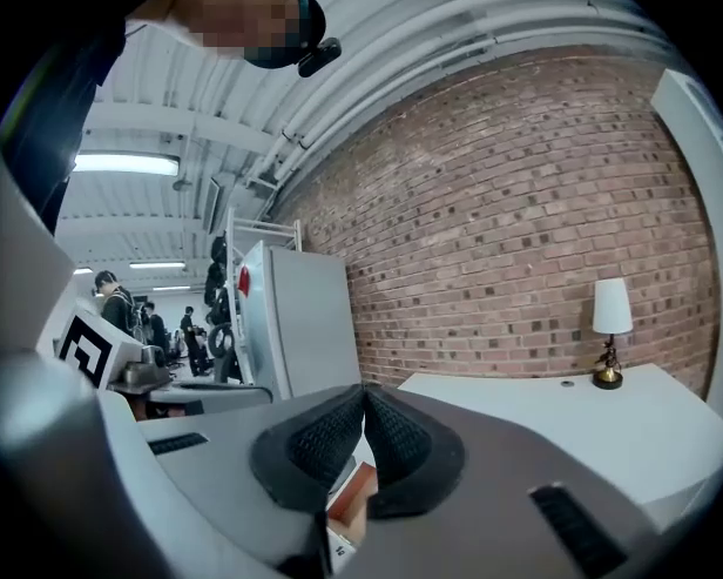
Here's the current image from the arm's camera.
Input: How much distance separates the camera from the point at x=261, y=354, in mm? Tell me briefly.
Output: In this image, the depth of the point at x=261, y=354 is roughly 803 millimeters.
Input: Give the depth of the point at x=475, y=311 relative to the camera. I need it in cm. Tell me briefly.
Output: From the viewpoint of this photo, the point at x=475, y=311 is 71.1 centimeters away.
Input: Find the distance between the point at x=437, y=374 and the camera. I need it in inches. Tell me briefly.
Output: Looking through the camera, the point at x=437, y=374 is about 32.6 inches away.
